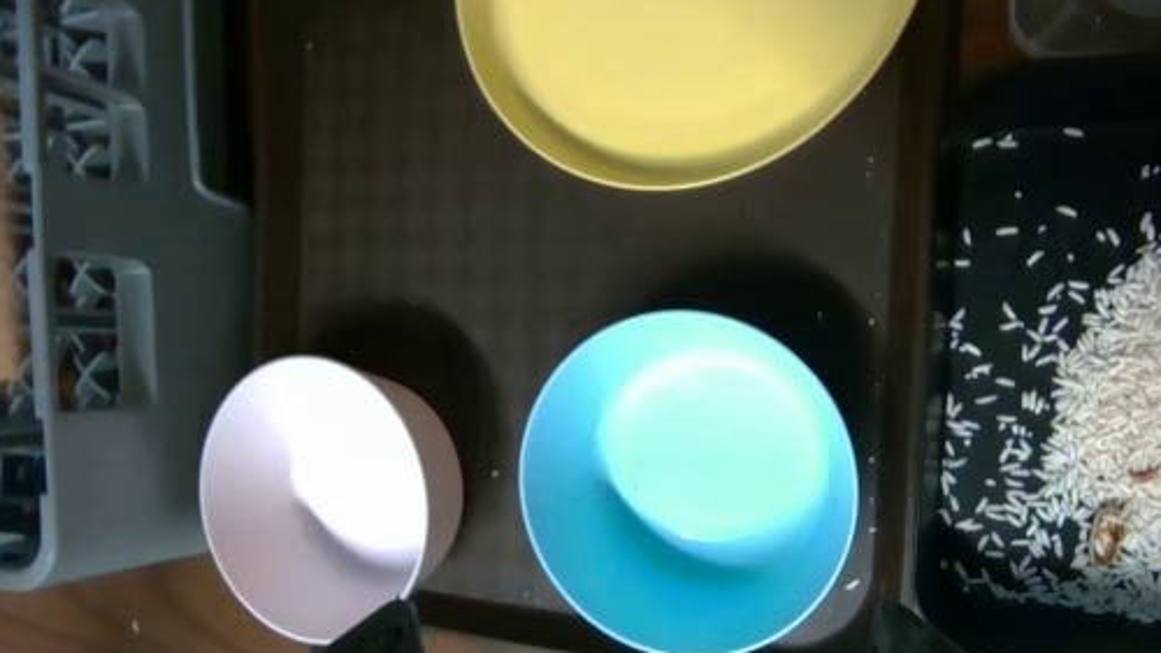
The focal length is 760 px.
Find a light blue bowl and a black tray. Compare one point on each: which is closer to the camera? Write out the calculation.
Light blue bowl: pixel (686, 454), depth: about 29.9 cm
Black tray: pixel (1150, 105), depth: about 24.7 cm
Compare the depths: 24.7 < 29.9
Closer: black tray
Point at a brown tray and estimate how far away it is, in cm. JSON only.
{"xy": [453, 256], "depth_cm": 33.6}
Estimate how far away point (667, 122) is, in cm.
29.7
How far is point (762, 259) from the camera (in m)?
0.291
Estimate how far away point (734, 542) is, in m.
0.294
